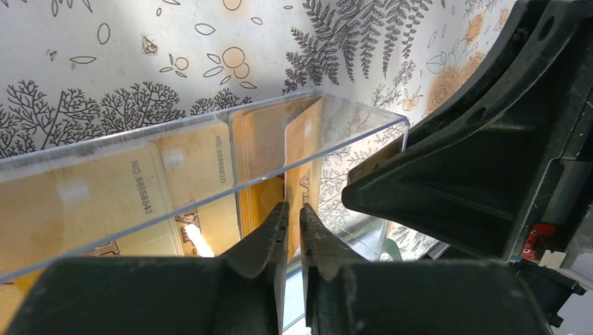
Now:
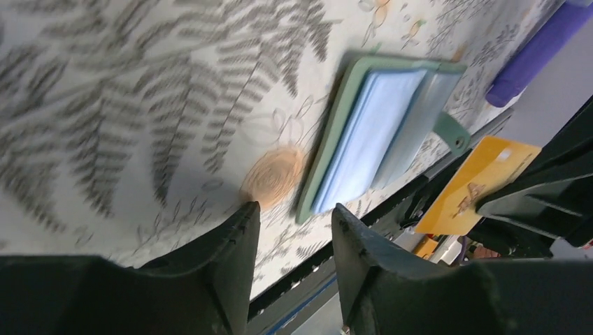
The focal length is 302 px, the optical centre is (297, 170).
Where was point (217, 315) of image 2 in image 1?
on the gripper
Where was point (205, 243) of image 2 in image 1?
on the gripper
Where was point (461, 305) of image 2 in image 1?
on the gripper
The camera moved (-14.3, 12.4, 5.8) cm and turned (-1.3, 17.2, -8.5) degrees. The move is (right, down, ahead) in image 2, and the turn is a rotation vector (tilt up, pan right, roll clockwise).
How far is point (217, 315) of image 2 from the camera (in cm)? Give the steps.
In image 1: it moves with the camera, so can't triangulate
Depth ≈ 7.0 cm
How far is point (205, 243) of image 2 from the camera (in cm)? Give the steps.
In image 1: it moves with the camera, so can't triangulate
Depth ≈ 9.2 cm
